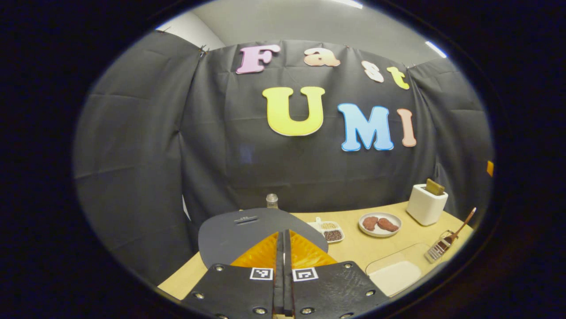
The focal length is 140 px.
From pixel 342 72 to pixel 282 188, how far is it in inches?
36.01

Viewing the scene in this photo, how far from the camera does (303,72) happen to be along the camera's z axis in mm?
711

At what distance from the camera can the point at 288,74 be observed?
2.339 feet

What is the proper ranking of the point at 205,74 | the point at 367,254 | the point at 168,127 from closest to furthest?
the point at 367,254
the point at 168,127
the point at 205,74

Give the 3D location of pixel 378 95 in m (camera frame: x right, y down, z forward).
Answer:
(0.649, -0.510, 0.697)

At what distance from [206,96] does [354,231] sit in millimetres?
1129

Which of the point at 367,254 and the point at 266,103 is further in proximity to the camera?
the point at 266,103

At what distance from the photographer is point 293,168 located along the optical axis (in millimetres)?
736

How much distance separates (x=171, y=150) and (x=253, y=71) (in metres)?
0.74

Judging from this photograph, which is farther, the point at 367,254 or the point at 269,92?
the point at 269,92

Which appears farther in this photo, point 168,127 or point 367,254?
point 168,127

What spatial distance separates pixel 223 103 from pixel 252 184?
562 millimetres

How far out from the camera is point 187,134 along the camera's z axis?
2.302 ft

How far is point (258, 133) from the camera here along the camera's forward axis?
0.72 metres

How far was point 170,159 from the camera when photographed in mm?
617

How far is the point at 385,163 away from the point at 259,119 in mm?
809

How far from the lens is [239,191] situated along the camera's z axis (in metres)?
0.75

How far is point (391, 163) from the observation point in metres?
0.71

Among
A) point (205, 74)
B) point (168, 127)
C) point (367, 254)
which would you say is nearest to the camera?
point (367, 254)

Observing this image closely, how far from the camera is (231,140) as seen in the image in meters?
0.72

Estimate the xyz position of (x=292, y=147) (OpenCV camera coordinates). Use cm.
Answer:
(5.0, -8.1, 72.6)

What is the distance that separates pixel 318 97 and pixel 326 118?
0.15 metres

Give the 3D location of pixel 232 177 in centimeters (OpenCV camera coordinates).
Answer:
(-27.8, 10.2, 73.6)
